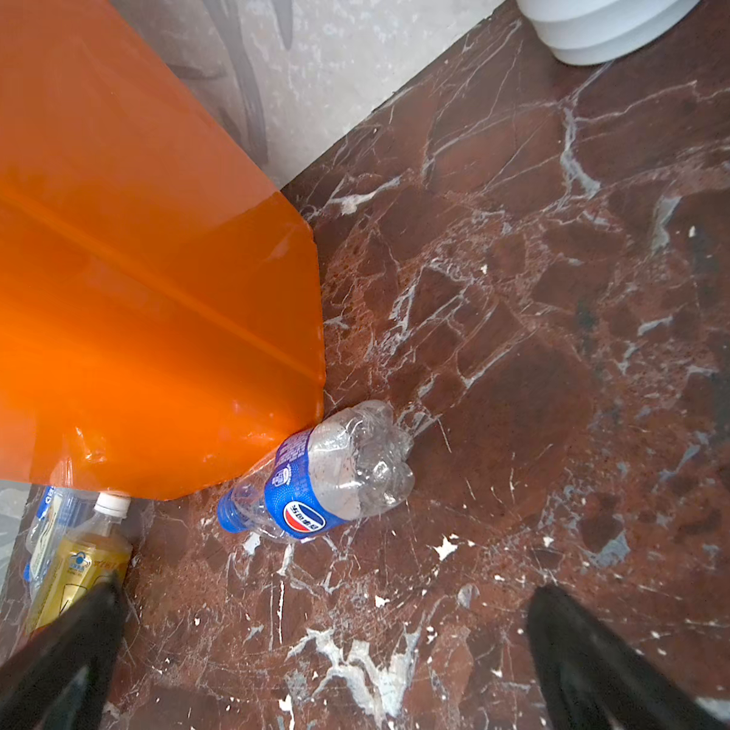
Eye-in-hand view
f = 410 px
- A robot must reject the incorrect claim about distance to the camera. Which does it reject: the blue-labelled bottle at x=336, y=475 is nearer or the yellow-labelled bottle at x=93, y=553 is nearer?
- the yellow-labelled bottle is nearer
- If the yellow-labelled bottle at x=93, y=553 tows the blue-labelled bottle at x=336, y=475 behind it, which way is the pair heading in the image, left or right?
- left
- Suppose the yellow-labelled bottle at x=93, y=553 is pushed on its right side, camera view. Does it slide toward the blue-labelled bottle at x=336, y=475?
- no
